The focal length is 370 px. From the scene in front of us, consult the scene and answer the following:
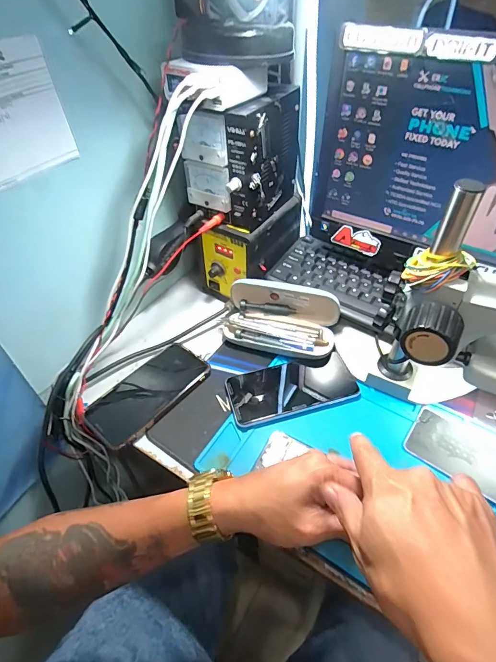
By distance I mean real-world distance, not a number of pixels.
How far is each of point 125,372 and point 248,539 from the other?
28.85 inches

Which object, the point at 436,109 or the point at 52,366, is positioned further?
the point at 52,366

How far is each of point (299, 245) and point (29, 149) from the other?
1.292 feet

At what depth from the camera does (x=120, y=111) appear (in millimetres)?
448

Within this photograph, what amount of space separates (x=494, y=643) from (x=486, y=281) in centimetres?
30.2

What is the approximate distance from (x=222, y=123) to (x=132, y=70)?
0.350 feet

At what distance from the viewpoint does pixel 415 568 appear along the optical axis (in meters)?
0.202

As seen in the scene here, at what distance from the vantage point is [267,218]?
20.97 inches

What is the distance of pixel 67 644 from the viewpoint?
1.536 ft

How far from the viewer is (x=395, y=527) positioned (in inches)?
8.60

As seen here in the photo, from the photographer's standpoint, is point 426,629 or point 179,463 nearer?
point 426,629

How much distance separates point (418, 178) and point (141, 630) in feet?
2.136

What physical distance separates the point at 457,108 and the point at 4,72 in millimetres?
438

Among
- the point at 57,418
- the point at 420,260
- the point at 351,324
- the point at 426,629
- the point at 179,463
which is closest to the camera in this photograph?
the point at 426,629

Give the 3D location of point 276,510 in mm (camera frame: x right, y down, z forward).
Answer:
(23, 144, 302)

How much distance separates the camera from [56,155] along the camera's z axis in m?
0.394

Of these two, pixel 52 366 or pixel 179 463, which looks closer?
pixel 179 463

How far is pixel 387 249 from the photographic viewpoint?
20.50 inches

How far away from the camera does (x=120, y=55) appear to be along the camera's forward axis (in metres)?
0.381

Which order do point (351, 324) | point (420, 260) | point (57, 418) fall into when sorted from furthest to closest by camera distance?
1. point (351, 324)
2. point (57, 418)
3. point (420, 260)

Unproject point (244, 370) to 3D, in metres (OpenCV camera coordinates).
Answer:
(-0.004, 0.054, 0.522)

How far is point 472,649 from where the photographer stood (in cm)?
17.1

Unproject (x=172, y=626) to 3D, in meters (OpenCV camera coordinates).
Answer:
(-0.093, 0.366, 0.472)
